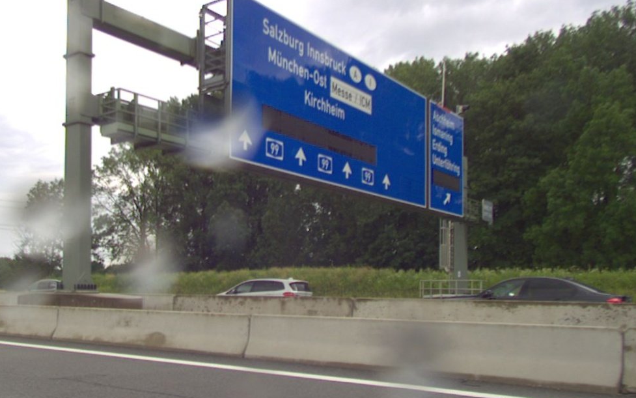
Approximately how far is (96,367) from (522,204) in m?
64.4

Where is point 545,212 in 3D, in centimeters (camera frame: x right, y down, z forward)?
(2443, 172, 7747)

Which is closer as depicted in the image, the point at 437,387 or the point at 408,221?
the point at 437,387

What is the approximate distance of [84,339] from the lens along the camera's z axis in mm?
14249

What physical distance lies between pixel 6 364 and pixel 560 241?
6979 cm

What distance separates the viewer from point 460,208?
39717 mm

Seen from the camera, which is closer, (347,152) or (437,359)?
(437,359)

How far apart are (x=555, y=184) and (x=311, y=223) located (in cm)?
2793

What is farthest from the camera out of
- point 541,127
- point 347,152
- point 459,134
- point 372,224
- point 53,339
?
point 372,224

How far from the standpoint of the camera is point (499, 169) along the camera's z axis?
75606 millimetres

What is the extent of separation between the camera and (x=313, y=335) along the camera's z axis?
11330 millimetres

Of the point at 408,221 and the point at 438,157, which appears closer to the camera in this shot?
the point at 438,157

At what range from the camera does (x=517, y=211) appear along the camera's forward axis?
70.4 m

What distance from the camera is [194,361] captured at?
11627mm

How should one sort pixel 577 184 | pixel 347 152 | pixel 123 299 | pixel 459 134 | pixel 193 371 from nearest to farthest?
pixel 193 371 → pixel 123 299 → pixel 347 152 → pixel 459 134 → pixel 577 184

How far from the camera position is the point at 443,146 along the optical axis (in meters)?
38.0

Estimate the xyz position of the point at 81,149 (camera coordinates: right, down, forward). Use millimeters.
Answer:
(-6845, -1451, 18266)

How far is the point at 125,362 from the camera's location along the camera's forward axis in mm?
11358

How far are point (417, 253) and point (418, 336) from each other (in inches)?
2705

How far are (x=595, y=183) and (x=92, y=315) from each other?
60.9m

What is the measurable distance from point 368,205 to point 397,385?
2755 inches

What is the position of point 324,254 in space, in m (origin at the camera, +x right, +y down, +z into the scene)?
(0.64, 6.49, 79.84)

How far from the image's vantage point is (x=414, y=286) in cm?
5223
